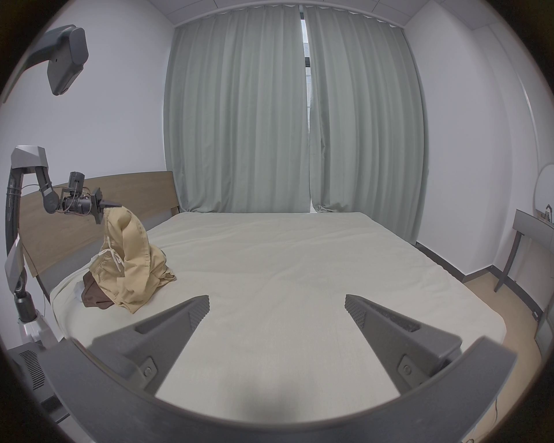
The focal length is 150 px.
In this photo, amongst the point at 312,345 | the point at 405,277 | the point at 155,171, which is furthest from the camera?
the point at 155,171

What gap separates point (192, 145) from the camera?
1.310 metres

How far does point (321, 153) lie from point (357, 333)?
52.81 inches

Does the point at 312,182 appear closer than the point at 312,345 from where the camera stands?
No

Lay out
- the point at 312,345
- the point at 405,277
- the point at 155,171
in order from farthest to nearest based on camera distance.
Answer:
the point at 155,171
the point at 405,277
the point at 312,345

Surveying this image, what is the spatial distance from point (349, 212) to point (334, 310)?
124.7 cm

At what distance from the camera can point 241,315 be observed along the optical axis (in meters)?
0.374

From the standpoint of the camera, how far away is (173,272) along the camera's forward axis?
54.5cm

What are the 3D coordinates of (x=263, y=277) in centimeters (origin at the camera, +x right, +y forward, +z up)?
(-4.9, 53.3, -20.8)

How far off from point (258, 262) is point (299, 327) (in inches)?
13.62

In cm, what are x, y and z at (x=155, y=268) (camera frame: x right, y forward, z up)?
(-42.4, 41.9, -16.1)

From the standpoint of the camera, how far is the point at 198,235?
0.915 metres

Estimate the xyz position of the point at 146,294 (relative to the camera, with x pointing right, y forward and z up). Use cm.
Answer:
(-44.5, 37.4, -24.9)

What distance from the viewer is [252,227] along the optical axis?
3.461ft

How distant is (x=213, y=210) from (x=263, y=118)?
1.031 meters

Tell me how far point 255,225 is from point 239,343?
0.859 meters

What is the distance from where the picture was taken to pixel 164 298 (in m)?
0.409

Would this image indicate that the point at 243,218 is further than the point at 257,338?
Yes

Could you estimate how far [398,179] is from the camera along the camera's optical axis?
1.211 metres

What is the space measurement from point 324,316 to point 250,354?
0.708 ft

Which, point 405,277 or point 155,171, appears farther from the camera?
point 155,171

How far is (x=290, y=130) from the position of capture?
1.222 meters

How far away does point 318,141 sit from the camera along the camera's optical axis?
1.220 meters
